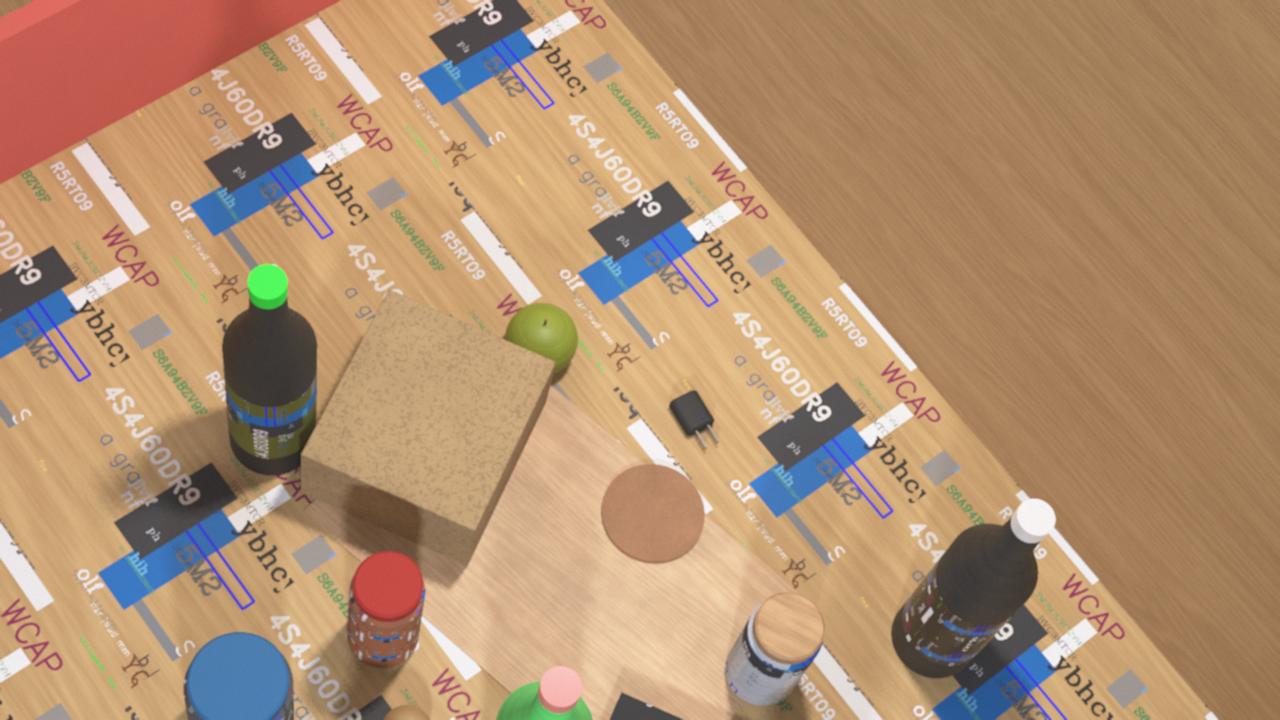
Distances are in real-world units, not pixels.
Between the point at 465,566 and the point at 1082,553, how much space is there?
1318 millimetres

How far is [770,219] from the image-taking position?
206.5cm

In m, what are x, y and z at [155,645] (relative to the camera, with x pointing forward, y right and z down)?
(1.805, -0.408, 0.240)

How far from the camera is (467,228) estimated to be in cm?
201.5

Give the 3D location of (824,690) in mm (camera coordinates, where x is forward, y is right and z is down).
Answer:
(1872, 161, 289)

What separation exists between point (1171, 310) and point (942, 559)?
148.8cm

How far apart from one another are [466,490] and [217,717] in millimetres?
289

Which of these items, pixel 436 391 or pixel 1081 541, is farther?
pixel 1081 541

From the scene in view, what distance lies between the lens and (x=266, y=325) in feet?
5.46

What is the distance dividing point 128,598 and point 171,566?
45 millimetres

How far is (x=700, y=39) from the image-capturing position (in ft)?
10.55

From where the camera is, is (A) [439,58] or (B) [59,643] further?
(A) [439,58]

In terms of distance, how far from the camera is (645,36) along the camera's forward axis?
3.20 m

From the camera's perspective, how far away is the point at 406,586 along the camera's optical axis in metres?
1.72

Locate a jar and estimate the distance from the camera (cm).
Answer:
(775,648), 174.1 cm

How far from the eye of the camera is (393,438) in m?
1.82

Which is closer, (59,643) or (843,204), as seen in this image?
(59,643)

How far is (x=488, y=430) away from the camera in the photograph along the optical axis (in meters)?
1.83
